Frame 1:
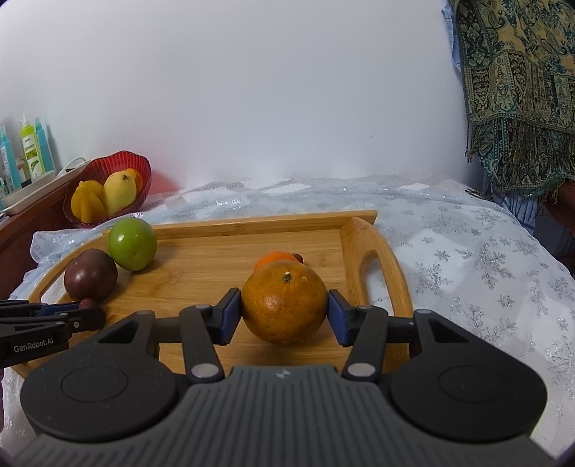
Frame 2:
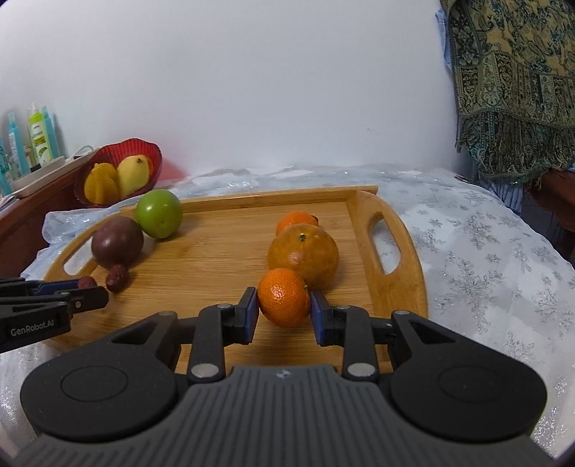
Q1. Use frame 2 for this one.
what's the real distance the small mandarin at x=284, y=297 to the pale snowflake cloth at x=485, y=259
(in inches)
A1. 8.9 in

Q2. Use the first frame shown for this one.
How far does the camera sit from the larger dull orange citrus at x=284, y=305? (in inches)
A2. 4.8 in

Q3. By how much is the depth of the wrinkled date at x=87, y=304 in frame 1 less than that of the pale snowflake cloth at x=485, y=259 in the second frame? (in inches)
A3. 1.1 in

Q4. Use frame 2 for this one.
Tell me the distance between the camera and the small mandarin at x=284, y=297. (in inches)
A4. 5.1 in

